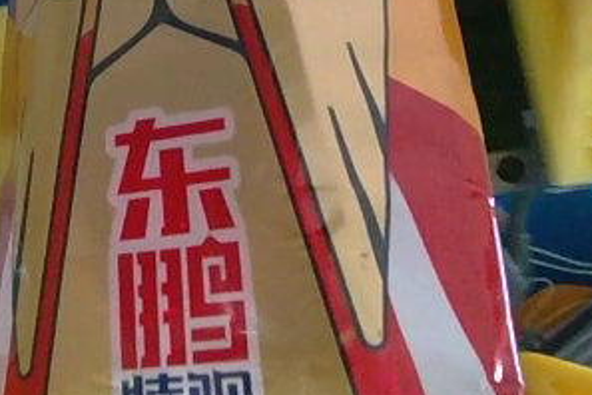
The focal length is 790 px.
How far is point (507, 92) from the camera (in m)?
0.167
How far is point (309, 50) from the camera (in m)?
0.081
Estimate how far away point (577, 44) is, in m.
0.116
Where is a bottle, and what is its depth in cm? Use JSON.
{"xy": [254, 372], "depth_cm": 6.9}
